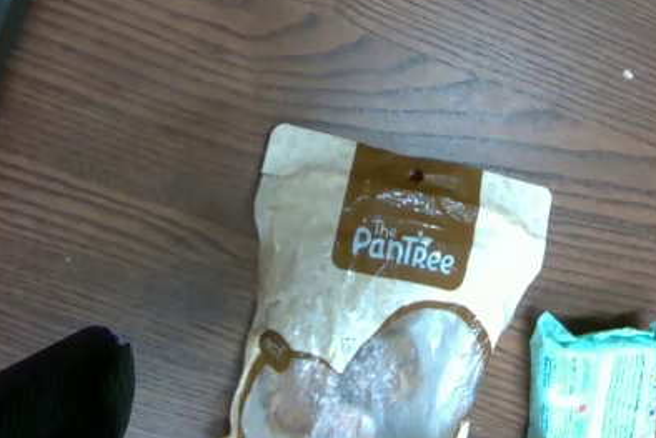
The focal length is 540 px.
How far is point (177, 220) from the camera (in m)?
0.284
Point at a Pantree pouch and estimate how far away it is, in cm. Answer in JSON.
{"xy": [403, 237], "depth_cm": 27.0}
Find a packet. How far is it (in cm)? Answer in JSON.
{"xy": [595, 370], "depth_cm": 28.9}
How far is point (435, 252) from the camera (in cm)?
27.3
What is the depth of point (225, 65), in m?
0.282
